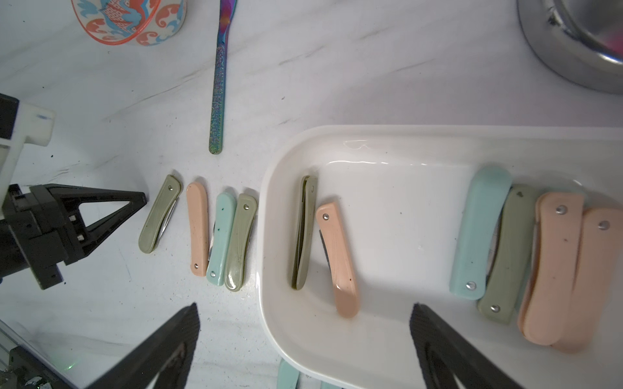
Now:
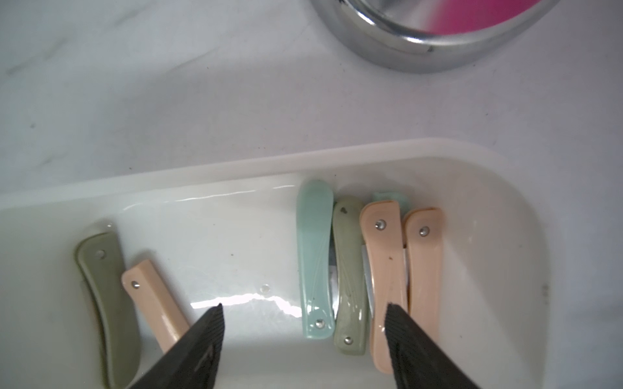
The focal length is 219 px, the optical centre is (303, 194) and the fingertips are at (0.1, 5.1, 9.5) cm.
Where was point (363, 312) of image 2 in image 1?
[518, 285]
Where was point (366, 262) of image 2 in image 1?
[536, 240]
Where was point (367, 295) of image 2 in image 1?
[529, 269]
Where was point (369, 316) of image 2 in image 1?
[524, 290]
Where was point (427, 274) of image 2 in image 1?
[600, 264]
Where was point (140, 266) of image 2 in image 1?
[332, 205]
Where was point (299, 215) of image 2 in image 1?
[473, 191]
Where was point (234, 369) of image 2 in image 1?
[375, 307]
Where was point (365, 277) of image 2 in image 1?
[531, 253]
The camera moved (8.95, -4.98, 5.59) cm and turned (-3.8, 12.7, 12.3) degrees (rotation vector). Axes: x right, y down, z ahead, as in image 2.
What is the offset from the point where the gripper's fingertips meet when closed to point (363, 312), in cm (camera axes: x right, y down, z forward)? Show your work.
In image 1: (518, 285)
Lens distortion: small
Without the rotation = (518, 285) rotated by (3.8, -12.7, -12.3) degrees = (446, 221)
Parallax in y = 221 - 312 = -91 px
Pixels from centre = 221 - 194 = 27 px
Depth = (focal length * move down - pixels from centre * move ahead) / parallax = (219 * (-4.98) - 27 * 5.59) / (-91) = (-1090.62 - 150.93) / (-91) = -1241.55 / (-91) = 13.6 cm
Right of the camera ~ 3.7 cm
Down from the camera ~ 6.9 cm
From the fingertips = (right, down, depth) - fingertips = (3.7, 6.9, 13.6) - (0.1, 5.1, 9.5) = (3.6, 1.8, 4.1) cm
If I closed now, would that point be between the fingertips? no
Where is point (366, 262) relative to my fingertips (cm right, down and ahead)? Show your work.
In image 1: (536, 240)
Lens distortion: small
Without the rotation = (536, 240) rotated by (3.8, -12.7, -12.3) degrees = (453, 182)
Parallax in x = 453 - 366 = 87 px
Pixels from centre = 453 - 303 = 150 px
Depth = (focal length * move right - pixels from centre * move ahead) / parallax = (219 * 8.95 - 150 * 5.59) / 87 = (1960.05 - 838.5) / 87 = 1121.55 / 87 = 12.9 cm
Right of the camera ~ 3.7 cm
Down from the camera ~ 3.7 cm
From the fingertips = (right, down, depth) - fingertips = (3.7, 3.7, 12.9) - (0.1, 5.1, 9.5) = (3.6, -1.4, 3.4) cm
If I closed now, would that point be between the fingertips? no
